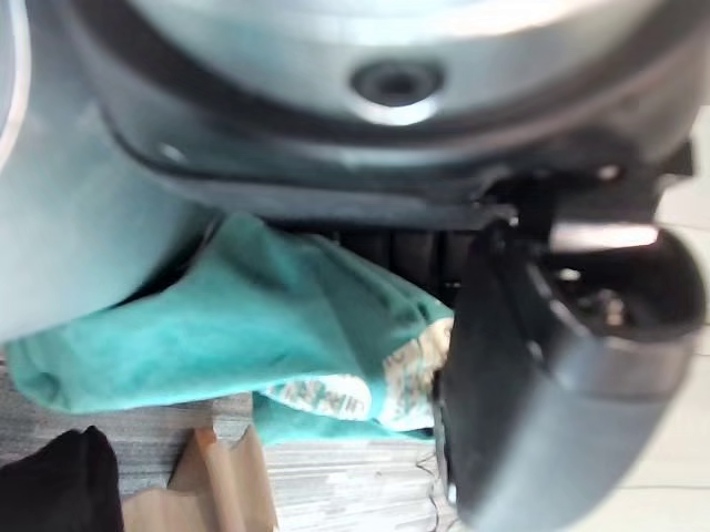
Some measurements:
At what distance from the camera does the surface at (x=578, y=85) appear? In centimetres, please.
approximately 4.1cm

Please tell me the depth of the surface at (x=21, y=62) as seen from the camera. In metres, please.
approximately 0.063m

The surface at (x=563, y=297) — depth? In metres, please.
approximately 0.043m

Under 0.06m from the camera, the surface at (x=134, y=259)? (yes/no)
no

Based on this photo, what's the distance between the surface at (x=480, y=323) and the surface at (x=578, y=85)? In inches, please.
approximately 1.4in

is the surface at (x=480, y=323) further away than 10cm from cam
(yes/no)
no

